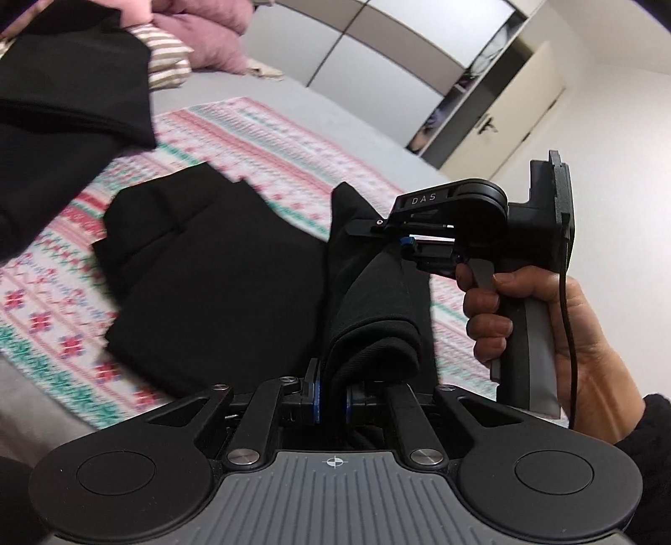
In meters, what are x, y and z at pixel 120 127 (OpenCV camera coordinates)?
(-0.230, -0.170, 0.237)

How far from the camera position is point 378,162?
84.8 cm

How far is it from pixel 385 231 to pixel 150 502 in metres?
0.234

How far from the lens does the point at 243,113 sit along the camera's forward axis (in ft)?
1.799

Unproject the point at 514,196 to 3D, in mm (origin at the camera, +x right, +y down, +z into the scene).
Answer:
(1577, -806, 2366)

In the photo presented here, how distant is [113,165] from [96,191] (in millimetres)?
56

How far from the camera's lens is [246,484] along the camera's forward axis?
5.0cm

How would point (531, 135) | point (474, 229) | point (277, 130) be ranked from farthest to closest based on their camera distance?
point (531, 135) > point (277, 130) > point (474, 229)

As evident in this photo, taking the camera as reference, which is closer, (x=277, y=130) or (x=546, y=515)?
(x=546, y=515)

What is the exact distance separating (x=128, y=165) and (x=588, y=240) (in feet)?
7.251

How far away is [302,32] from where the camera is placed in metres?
1.643

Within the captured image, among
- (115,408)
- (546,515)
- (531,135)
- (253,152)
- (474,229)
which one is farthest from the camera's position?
(531,135)

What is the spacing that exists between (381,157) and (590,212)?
1663mm

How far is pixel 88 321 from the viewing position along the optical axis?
5.71 inches

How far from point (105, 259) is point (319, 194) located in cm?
34.2

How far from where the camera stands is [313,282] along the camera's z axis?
27.5 cm

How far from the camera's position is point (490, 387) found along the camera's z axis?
0.337 m

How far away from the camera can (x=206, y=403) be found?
8.0 cm

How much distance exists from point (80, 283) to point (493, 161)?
2995mm

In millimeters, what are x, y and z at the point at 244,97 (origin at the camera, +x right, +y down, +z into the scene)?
(-235, -484, 660)

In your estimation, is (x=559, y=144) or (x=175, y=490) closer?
(x=175, y=490)

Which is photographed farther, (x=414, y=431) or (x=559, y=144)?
(x=559, y=144)

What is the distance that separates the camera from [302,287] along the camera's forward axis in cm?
26.5
